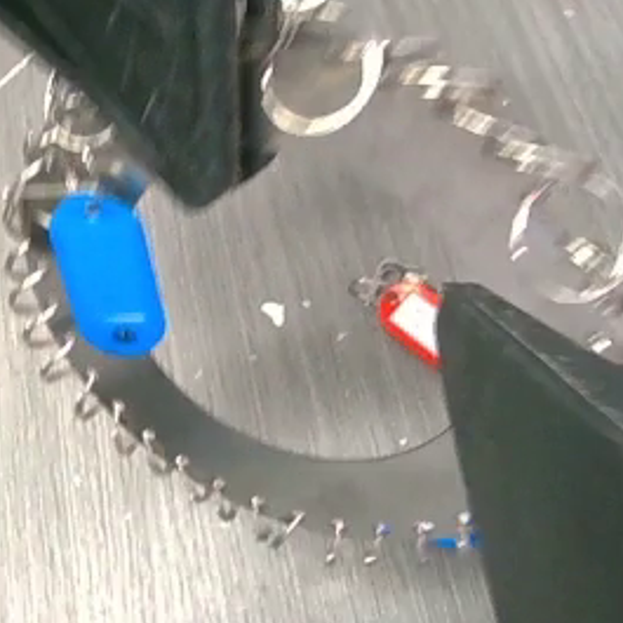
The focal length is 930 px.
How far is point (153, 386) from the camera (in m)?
0.237
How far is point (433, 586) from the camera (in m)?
0.306
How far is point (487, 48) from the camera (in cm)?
39.9
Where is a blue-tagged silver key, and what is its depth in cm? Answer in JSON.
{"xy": [106, 276], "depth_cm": 20.4}
